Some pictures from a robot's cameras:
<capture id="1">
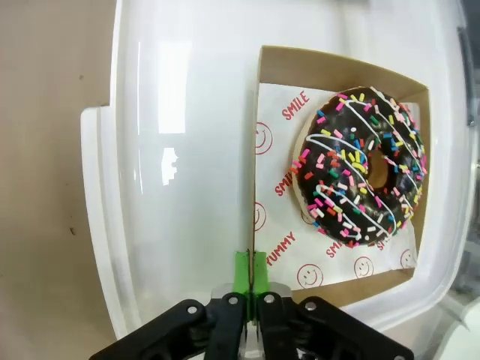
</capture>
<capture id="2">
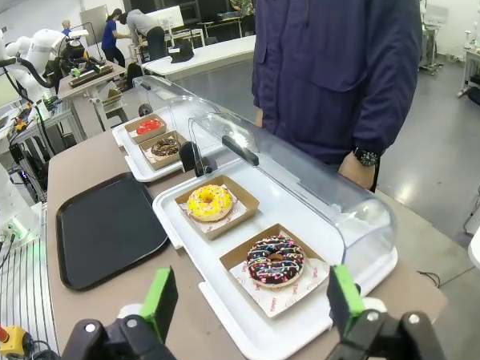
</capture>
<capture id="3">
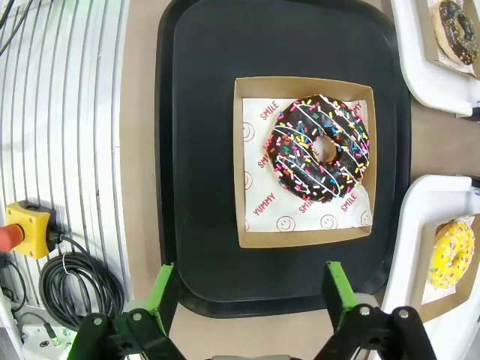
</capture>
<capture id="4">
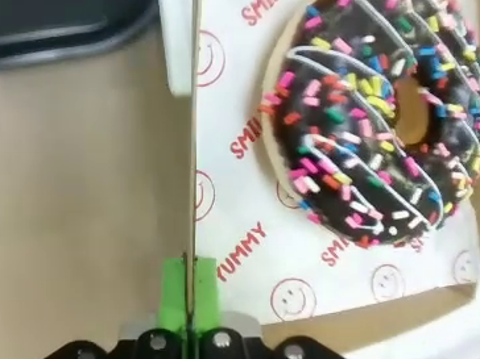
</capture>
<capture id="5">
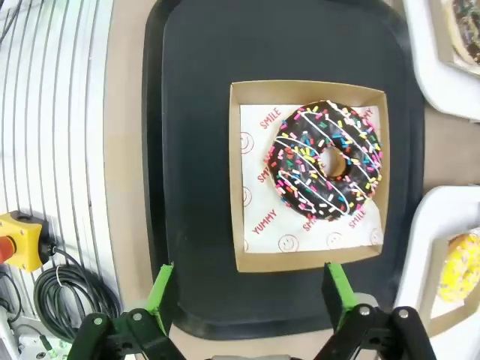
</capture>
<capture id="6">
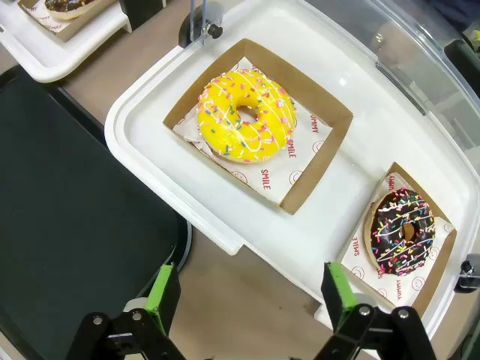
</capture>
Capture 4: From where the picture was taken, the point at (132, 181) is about 27.0cm away.
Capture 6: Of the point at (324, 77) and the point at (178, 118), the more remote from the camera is the point at (324, 77).
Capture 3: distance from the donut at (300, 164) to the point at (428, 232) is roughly 20.2cm
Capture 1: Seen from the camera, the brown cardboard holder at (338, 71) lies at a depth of 12.9cm.
